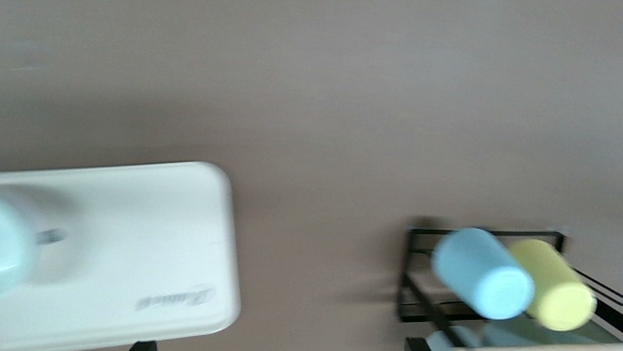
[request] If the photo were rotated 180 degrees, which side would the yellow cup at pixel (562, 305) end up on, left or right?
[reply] Left
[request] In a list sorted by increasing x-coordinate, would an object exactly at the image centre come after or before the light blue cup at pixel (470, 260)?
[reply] Before
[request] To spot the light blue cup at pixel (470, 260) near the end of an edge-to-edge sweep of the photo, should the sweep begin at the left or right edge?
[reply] Left
